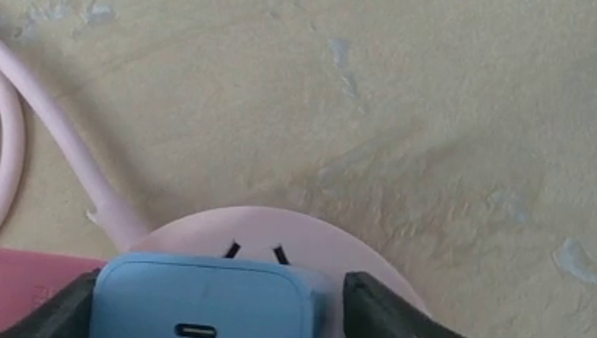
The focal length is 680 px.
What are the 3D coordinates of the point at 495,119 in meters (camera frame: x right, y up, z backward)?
(0.053, 0.013, -0.192)

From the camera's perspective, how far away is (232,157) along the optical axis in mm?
202

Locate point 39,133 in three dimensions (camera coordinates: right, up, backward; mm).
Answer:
(-84, 11, -214)

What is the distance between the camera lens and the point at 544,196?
186mm

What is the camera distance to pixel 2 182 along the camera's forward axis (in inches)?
8.19

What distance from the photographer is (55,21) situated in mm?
221

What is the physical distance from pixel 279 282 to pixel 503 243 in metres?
0.084

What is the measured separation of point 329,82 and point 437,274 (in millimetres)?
62

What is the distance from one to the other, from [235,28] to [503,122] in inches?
3.27

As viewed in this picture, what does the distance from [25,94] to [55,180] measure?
0.093ft

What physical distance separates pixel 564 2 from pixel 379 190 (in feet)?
0.239

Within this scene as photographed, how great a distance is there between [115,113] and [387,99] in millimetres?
84

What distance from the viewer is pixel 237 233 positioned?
168 mm

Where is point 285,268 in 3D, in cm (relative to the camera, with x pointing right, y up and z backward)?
(-0.3, -1.8, -12.6)

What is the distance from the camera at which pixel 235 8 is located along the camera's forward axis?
21.1 centimetres

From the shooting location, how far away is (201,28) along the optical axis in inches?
8.32

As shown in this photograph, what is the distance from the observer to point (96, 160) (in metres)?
0.209

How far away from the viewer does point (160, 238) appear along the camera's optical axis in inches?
6.61
